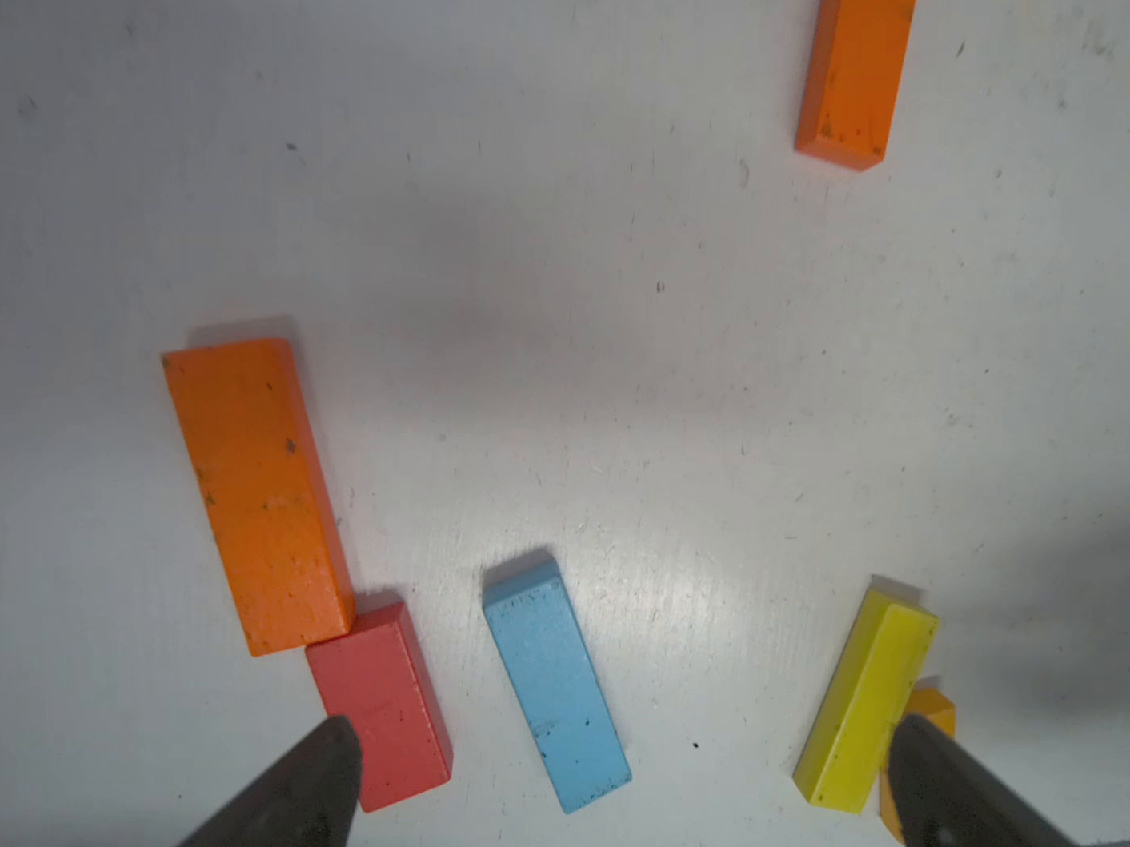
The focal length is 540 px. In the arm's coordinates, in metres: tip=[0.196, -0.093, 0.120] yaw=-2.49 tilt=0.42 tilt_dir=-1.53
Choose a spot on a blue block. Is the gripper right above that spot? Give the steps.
Blue block: pixel (530, 615)
Going straight down, the gripper lands at: (521, 531)
Error right in the image ≈ 0.001 m
Error up in the image ≈ -0.025 m
Image right, in the arm's axes = (cos(yaw), sin(yaw)) = (cos(-2.49), sin(-2.49)) = (-0.795, -0.606)
Image up, in the arm's axes = (-sin(yaw), cos(yaw)) = (0.606, -0.795)
Move = error right × image right + error up × image up = 0.001 × (-0.795, -0.606) + (-0.025) × (0.606, -0.795) = (-0.016, 0.019) m
New position = tip + move = (0.196, -0.093) + (-0.016, 0.019) = (0.180, -0.074) m
Length of the move = √((-0.016)² + 0.019²) = 0.025 m
Lined up (within 0.02 m)? 0.025 ≥ 0.02, so no
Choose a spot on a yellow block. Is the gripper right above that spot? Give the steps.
Yellow block: pixel (892, 635)
Going straight down, the gripper lands at: (521, 531)
Error right in the image ≈ 0.153 m
Error up in the image ≈ -0.051 m
Image right, in the arm's axes = (cos(yaw), sin(yaw)) = (cos(-2.49), sin(-2.49)) = (-0.795, -0.606)
Image up, in the arm's axes = (-sin(yaw), cos(yaw)) = (0.606, -0.795)
Move = error right × image right + error up × image up = 0.153 × (-0.795, -0.606) + (-0.051) × (0.606, -0.795) = (-0.153, -0.052) m
New position = tip + move = (0.196, -0.093) + (-0.153, -0.052) = (0.043, -0.145) m
Length of the move = √((-0.153)² + (-0.052)²) = 0.162 m
Lined up (within 0.02 m)? 0.162 ≥ 0.02, so no
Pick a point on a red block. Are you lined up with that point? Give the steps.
Red block: pixel (370, 668)
Going straight down, the gripper lands at: (521, 531)
Error right in the image ≈ -0.054 m
Error up in the image ≈ -0.037 m
Image right, in the arm's axes = (cos(yaw), sin(yaw)) = (cos(-2.49), sin(-2.49)) = (-0.795, -0.606)
Image up, in the arm's axes = (-sin(yaw), cos(yaw)) = (0.606, -0.795)
Move = error right × image right + error up × image up = -0.054 × (-0.795, -0.606) + (-0.037) × (0.606, -0.795) = (0.021, 0.062) m
New position = tip + move = (0.196, -0.093) + (0.021, 0.062) = (0.217, -0.031) m
Length of the move = √(0.021² + 0.062²) = 0.065 m
Lined up (within 0.02 m)? 0.065 ≥ 0.02, so no
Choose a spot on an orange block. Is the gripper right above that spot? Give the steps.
Orange block: pixel (236, 391)
Going straight down, the gripper lands at: (521, 531)
Error right in the image ≈ -0.085 m
Error up in the image ≈ 0.051 m
Image right, in the arm's axes = (cos(yaw), sin(yaw)) = (cos(-2.49), sin(-2.49)) = (-0.795, -0.606)
Image up, in the arm's axes = (-sin(yaw), cos(yaw)) = (0.606, -0.795)
Move = error right × image right + error up × image up = -0.085 × (-0.795, -0.606) + 0.051 × (0.606, -0.795) = (0.098, 0.011) m
New position = tip + move = (0.196, -0.093) + (0.098, 0.011) = (0.294, -0.082) m
Length of the move = √(0.098² + 0.011²) = 0.099 m
Lined up (within 0.02 m)? 0.099 ≥ 0.02, so no
